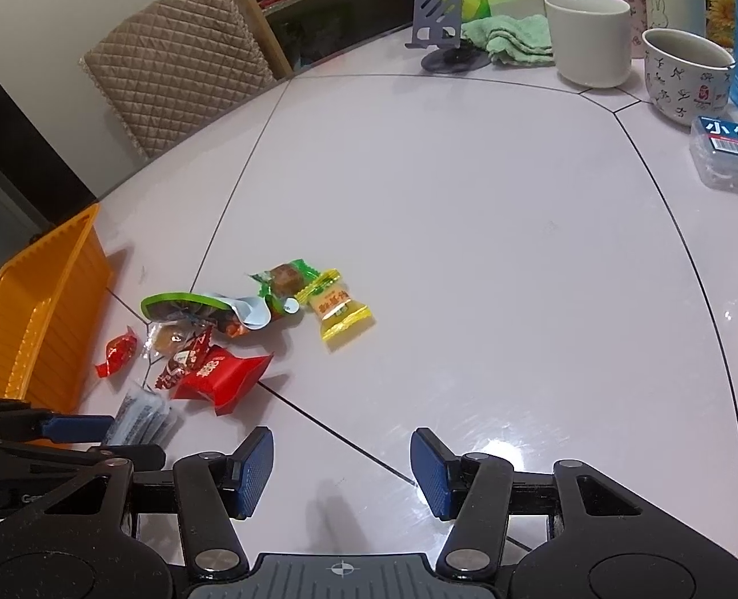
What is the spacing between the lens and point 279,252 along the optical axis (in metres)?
0.32

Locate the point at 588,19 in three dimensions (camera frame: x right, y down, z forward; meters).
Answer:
(0.190, -0.244, 0.272)

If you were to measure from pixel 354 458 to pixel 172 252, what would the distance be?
276 mm

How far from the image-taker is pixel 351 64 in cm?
51.8

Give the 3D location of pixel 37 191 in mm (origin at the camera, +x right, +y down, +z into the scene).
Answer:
(-2372, -854, 2342)

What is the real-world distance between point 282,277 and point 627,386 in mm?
216

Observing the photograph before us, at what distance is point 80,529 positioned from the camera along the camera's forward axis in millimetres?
51

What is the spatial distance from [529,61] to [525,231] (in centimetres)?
25.4

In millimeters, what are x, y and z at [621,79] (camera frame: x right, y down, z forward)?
(239, -212, 312)

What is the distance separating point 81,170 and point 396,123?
132.4 centimetres

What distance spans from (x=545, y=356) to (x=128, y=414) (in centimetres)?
25.7

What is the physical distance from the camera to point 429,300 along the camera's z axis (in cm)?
25.3

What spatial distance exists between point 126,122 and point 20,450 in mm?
1094

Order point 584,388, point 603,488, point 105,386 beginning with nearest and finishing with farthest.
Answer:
point 603,488 → point 584,388 → point 105,386

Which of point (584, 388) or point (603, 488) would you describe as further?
point (584, 388)

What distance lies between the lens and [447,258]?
26.7 centimetres

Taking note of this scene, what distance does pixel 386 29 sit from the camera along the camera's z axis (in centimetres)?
121.8

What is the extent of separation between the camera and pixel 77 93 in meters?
1.00

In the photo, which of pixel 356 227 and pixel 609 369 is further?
pixel 356 227

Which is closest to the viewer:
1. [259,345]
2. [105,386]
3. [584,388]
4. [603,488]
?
[603,488]

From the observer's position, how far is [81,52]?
918 mm

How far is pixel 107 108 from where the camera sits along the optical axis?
1.09m

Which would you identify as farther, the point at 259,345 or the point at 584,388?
the point at 259,345
